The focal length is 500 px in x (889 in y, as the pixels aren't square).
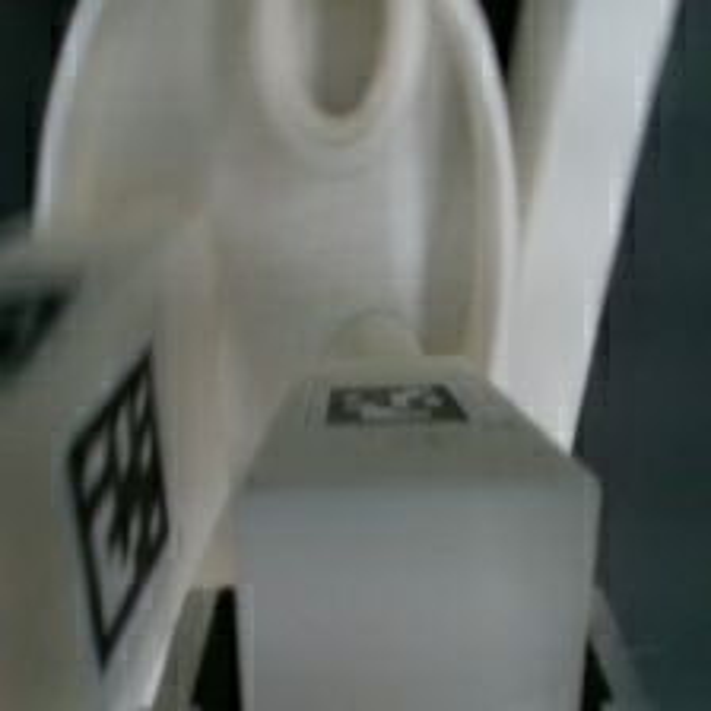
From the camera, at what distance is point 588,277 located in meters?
0.11

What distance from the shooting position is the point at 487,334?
4.67 inches

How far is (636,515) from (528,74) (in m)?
0.10

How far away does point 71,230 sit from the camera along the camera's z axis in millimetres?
106

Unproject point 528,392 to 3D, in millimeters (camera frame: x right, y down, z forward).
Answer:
(39, 6, 118)

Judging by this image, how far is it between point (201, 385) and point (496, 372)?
0.217 ft

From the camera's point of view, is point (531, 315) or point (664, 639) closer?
point (531, 315)

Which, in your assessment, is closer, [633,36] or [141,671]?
[141,671]

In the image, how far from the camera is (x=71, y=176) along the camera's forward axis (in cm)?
10.2

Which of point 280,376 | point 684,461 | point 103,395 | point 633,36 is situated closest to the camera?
point 103,395

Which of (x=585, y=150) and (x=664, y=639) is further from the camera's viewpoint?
(x=664, y=639)

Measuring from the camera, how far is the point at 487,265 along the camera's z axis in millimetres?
118

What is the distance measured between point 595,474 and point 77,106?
151 mm

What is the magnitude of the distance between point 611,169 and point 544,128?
0.01m

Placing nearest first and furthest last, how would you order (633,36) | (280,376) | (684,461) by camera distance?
(633,36)
(280,376)
(684,461)

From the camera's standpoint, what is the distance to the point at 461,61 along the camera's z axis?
0.352 ft

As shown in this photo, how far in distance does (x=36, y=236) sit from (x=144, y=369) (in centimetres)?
3.5

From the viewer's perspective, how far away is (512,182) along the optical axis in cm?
10.9

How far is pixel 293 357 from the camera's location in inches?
5.27

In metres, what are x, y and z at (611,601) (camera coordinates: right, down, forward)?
(0.084, 0.047, 0.168)

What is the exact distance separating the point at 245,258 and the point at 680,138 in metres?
0.12

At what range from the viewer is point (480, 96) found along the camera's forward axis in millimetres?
106

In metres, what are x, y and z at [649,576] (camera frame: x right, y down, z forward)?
(0.096, 0.042, 0.168)
